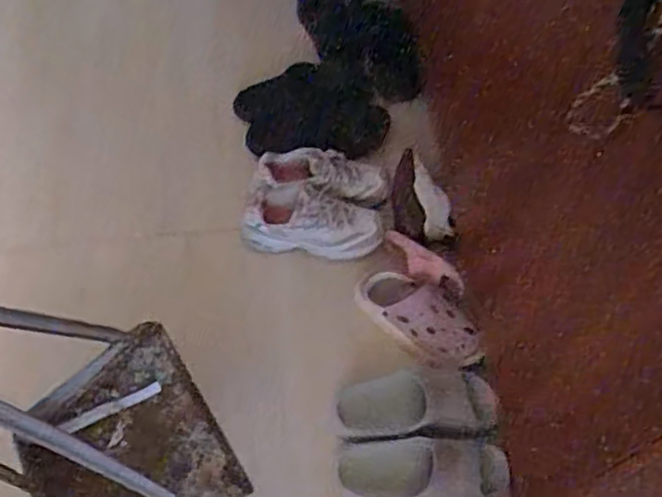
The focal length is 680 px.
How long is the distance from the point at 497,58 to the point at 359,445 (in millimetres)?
648

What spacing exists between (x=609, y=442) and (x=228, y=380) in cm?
61.5

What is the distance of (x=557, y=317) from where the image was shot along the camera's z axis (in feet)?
3.630

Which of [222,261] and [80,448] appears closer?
[80,448]

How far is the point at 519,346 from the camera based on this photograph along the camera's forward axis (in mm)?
1104

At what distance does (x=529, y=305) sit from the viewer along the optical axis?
1126 millimetres

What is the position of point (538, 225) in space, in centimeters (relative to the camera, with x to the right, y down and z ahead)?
(33.2, -3.5, 115.0)

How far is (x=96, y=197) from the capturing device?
136.4 cm

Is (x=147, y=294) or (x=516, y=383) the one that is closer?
(x=516, y=383)

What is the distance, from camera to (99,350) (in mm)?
1029

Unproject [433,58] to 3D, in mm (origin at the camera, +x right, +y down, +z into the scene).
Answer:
(167, -312, 1174)

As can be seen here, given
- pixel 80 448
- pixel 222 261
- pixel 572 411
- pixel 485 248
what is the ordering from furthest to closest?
pixel 222 261 > pixel 485 248 > pixel 572 411 > pixel 80 448

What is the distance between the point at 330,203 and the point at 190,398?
0.427m

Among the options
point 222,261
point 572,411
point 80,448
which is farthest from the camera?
point 222,261

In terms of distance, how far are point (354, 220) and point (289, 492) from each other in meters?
0.474

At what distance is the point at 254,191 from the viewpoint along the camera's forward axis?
1.247 m

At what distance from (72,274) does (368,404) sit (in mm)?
677

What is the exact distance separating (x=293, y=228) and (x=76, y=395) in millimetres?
454

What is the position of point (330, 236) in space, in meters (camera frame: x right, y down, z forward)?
(-0.003, -0.020, 1.226)

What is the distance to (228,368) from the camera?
1.225 metres

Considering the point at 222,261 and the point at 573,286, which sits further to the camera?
the point at 222,261

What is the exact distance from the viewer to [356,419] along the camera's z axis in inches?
43.15

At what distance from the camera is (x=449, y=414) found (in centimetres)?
106.2
